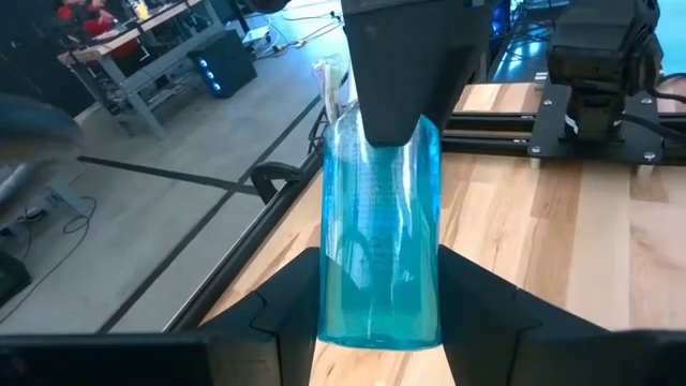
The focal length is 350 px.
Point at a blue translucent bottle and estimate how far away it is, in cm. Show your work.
Position in the image: (382, 180)
Edge pixels: (322, 226), (437, 226)
Span in pixels = 437 − 322 = 115 px
Actual span ≈ 3.3 cm
Depth = focal length × actual span / span in pixels = 350 × 3.3 / 115 = 10.0 cm
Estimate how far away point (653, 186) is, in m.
0.361
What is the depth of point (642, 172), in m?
0.377
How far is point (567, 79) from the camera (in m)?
0.360
